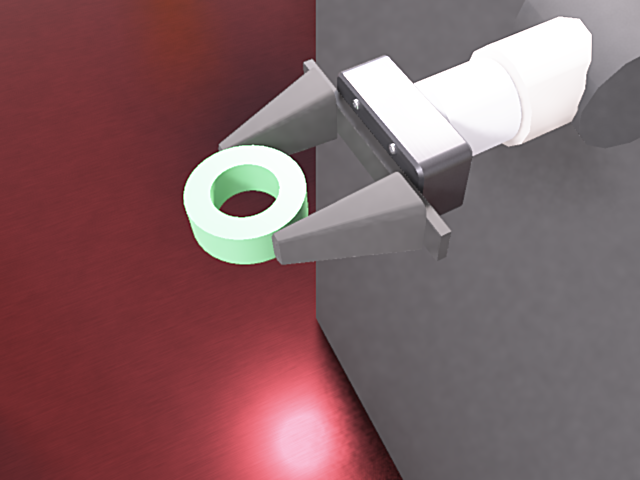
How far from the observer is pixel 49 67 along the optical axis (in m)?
2.041

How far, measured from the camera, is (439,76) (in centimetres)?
33.3

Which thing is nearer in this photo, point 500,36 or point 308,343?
point 500,36

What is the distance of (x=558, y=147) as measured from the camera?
52.4 cm

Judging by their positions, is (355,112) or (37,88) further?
(37,88)

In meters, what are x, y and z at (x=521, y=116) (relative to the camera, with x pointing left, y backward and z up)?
(-0.100, -0.338, 0.062)

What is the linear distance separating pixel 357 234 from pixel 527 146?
0.316 meters

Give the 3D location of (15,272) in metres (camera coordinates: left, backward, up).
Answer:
(0.724, -1.611, -0.077)

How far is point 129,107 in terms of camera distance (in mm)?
1941

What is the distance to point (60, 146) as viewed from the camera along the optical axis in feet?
6.072

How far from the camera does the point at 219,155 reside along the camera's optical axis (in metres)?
0.322

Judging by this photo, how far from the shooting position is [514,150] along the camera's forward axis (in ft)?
1.902

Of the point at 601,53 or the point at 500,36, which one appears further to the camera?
the point at 500,36

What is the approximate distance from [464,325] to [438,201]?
51.3cm

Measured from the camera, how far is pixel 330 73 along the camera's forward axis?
916mm

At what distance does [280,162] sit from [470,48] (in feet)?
1.094

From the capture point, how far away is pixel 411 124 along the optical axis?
31.1 centimetres

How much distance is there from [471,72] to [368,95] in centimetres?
5.2

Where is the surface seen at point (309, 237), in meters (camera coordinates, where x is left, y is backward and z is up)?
(0.005, -0.292, 0.001)

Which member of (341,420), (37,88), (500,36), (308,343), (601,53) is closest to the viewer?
(601,53)

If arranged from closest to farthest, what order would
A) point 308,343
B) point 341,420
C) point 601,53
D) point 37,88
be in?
point 601,53, point 341,420, point 308,343, point 37,88

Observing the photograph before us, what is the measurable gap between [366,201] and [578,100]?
0.129m

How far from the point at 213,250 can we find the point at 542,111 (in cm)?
17.3
